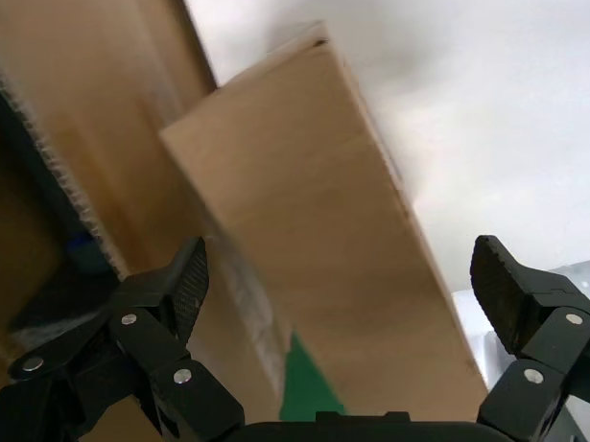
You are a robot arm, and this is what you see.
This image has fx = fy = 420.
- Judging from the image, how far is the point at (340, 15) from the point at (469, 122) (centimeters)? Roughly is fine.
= 14
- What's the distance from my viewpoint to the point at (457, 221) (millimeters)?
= 404
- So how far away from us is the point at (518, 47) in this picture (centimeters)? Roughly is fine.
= 32
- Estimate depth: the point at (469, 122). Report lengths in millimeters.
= 350
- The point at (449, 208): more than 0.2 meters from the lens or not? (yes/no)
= Yes.
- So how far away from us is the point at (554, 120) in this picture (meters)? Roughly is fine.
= 0.34
